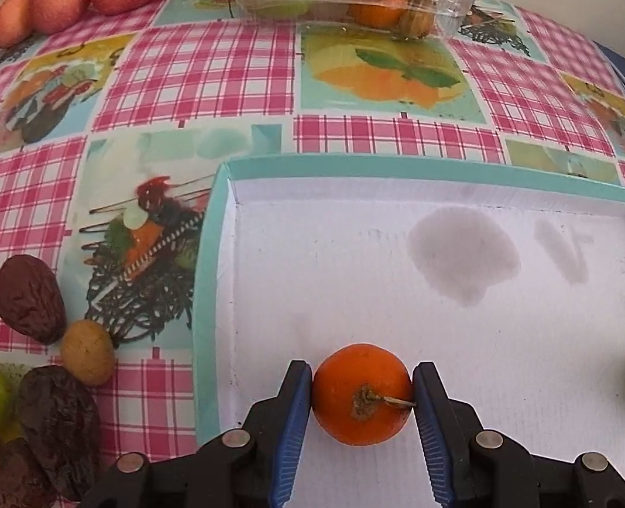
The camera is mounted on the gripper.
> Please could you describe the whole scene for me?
A shallow white tray with a teal rim sits on a tablecloth patterned with pink checks and food pictures, and a black gripper has its fingers on either side of an orange fruit. Dark wrinkled dried fruits and a small round brown item lie to the left of the tray. Reddish fruits and a clear plastic container with orange items inside are at the back.
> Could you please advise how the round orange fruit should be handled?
Gently, without squeezing too hard.
> depth of the spot at pixel (399, 282)
15.1cm.
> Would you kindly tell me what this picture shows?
A black two-fingered gripper is at a small round orange fruit over a white-lined tray with a teal rim, on a table with a patterned cloth.
> What's the camera's distance to the spot at pixel (403, 498)?
11.4cm.
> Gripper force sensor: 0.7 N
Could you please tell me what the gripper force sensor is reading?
The gripper force sensor reads 0.7 N.
> Is the camera more than 30cm away from the white tray at (528, 286)?
No.
> How far is the spot at pixel (303, 96) from me, looking through this camera?
18.7cm.
